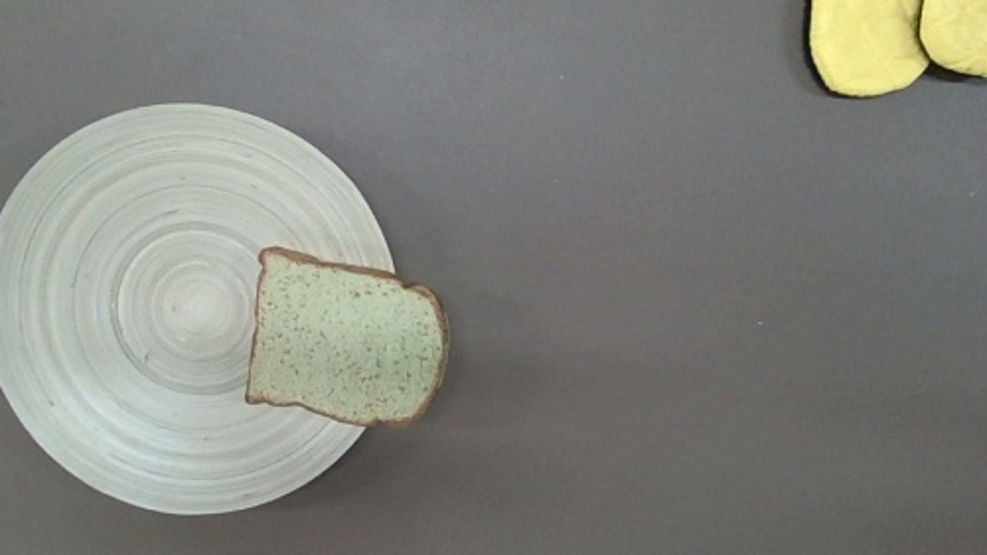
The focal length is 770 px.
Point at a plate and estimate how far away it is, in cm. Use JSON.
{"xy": [131, 301], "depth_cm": 57.5}
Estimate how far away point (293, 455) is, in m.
0.570
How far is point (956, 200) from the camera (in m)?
0.574
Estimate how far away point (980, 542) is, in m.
0.614
